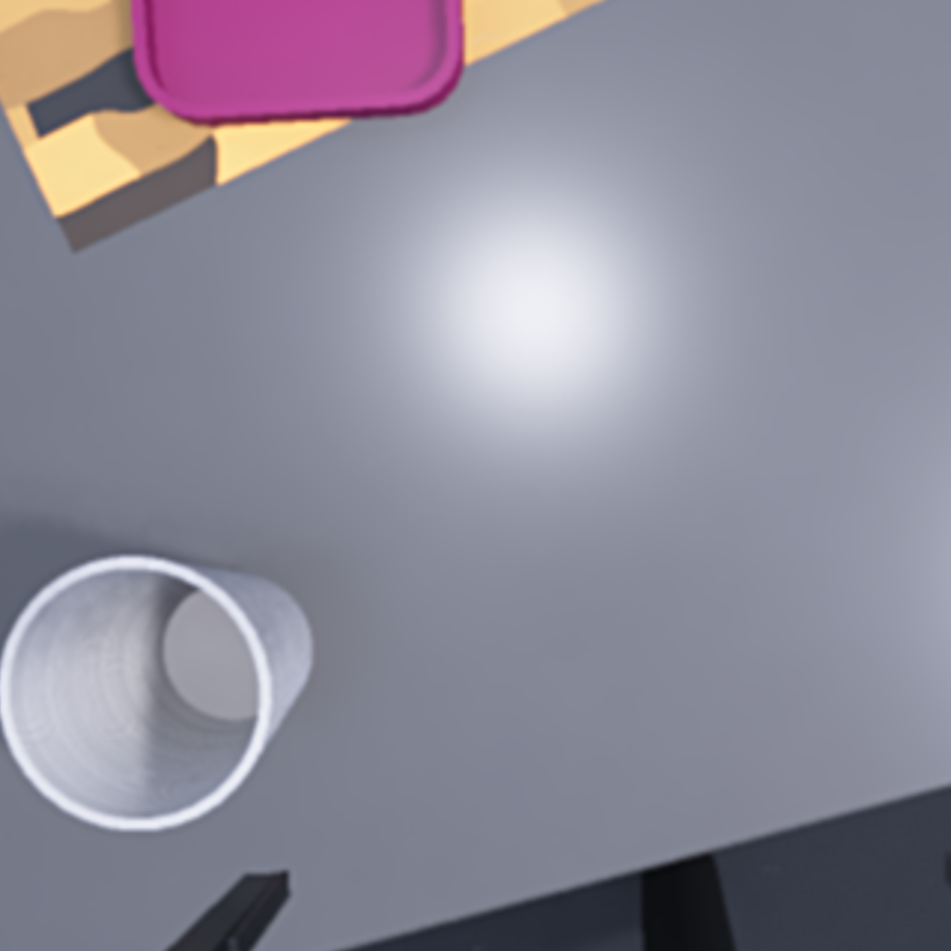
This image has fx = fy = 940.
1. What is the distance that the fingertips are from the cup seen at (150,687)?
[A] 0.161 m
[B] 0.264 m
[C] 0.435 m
B
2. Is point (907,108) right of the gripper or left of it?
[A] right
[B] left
A
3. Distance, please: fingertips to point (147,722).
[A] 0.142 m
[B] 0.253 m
B
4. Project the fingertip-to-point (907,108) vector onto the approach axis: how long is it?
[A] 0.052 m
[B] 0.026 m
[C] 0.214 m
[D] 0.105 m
C
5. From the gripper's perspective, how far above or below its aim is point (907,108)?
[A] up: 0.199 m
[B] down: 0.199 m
A
